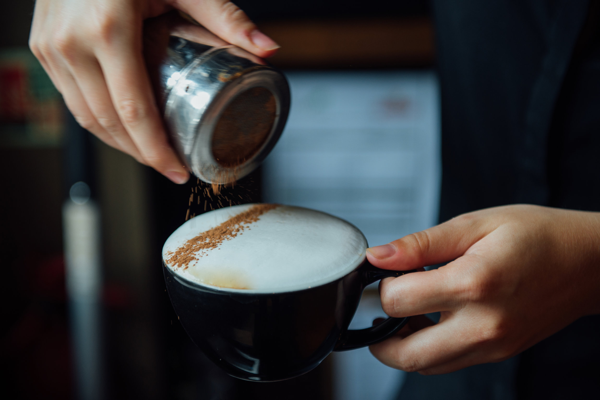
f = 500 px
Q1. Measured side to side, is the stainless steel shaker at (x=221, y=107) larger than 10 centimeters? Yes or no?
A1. no

